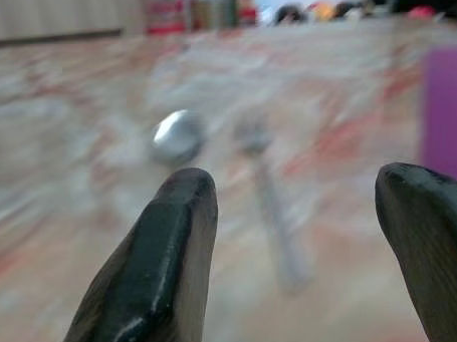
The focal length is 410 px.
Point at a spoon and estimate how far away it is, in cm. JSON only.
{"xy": [177, 135], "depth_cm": 31.0}
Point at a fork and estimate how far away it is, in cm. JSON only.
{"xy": [269, 192], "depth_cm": 25.4}
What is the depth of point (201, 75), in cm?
51.6
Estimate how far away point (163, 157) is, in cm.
30.5
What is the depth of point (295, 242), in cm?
21.1
